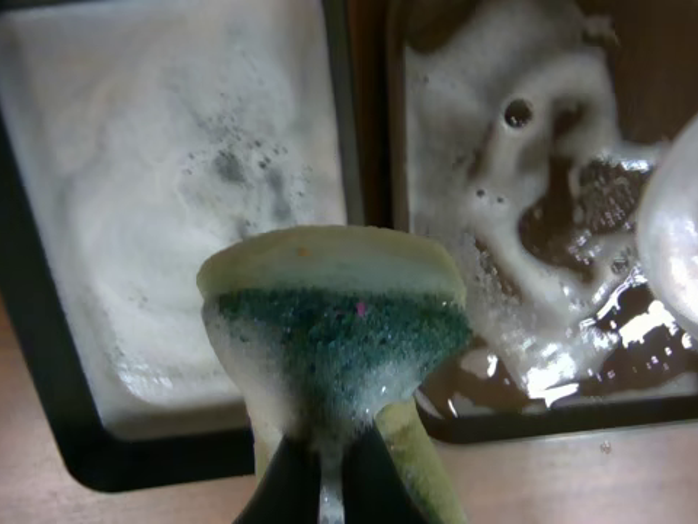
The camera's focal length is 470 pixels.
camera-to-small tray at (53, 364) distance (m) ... 0.262
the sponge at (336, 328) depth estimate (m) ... 0.090
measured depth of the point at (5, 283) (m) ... 0.234
